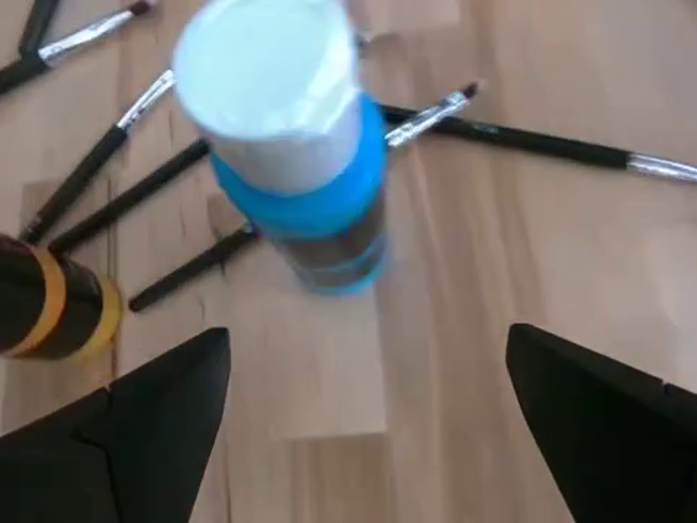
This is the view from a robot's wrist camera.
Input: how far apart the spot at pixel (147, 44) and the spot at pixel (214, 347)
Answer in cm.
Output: Close to 16.5 centimetres.
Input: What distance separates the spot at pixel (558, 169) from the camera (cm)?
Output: 16.6 centimetres, roughly.
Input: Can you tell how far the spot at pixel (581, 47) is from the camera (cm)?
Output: 17.7 centimetres, roughly.
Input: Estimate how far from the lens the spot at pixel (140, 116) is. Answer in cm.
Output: That's 18.7 centimetres.
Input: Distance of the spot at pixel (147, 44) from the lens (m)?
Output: Roughly 0.198 metres.
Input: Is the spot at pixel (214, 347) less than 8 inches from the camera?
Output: yes
